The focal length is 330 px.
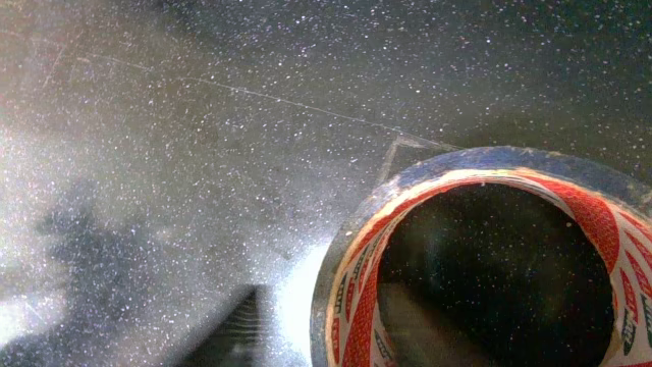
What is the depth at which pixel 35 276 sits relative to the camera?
0.752ft

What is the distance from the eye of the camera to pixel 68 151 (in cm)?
22.4

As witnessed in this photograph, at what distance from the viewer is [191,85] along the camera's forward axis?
0.597 ft

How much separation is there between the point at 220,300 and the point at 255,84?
108mm

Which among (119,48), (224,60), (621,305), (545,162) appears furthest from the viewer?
(119,48)

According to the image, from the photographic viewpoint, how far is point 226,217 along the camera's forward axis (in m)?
0.167

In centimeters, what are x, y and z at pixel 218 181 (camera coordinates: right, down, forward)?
(-5.4, -0.2, 17.0)

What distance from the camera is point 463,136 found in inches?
4.92

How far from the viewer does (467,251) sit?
121 millimetres

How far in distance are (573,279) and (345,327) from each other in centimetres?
7.7

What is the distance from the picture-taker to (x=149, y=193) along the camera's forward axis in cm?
19.0

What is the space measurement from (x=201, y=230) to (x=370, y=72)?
0.114m

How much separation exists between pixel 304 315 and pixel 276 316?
0.015 m

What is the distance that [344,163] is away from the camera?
0.143m

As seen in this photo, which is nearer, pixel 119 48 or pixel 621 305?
pixel 621 305

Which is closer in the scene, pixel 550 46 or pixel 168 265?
pixel 550 46

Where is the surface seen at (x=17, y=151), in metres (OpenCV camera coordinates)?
(-0.230, -0.027, 0.249)
